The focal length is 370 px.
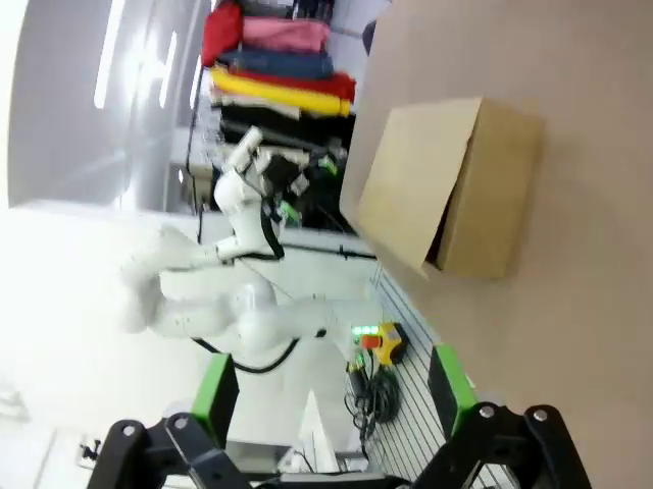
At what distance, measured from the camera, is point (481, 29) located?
0.439 m

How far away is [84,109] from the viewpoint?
8.456 ft

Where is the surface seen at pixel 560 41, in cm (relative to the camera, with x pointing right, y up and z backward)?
(25.5, 22.9, -29.7)

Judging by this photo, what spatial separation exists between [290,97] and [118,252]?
122.2cm

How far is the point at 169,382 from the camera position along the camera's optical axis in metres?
1.990

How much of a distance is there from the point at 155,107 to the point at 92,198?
208.8 centimetres

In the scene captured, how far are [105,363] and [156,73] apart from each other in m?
3.962

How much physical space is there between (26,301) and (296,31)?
2.280 metres

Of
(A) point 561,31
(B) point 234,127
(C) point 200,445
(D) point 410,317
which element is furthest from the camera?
(B) point 234,127

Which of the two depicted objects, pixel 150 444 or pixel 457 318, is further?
pixel 457 318

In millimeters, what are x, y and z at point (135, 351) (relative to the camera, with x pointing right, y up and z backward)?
(-1122, -591, -1911)

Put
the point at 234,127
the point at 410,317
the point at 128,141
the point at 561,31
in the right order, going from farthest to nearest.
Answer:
1. the point at 128,141
2. the point at 234,127
3. the point at 410,317
4. the point at 561,31

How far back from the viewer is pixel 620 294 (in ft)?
0.771

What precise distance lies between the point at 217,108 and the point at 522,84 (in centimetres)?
184.9

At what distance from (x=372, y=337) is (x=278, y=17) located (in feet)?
6.071

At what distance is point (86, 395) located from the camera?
6.428ft

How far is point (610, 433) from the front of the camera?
21.4 centimetres

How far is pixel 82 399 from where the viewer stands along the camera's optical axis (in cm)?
197.0

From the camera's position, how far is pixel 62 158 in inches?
94.17

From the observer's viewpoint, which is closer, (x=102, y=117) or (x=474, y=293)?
(x=474, y=293)

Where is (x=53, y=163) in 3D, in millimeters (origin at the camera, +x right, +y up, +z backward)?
(-2132, 686, -2266)

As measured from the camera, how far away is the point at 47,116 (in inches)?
79.97
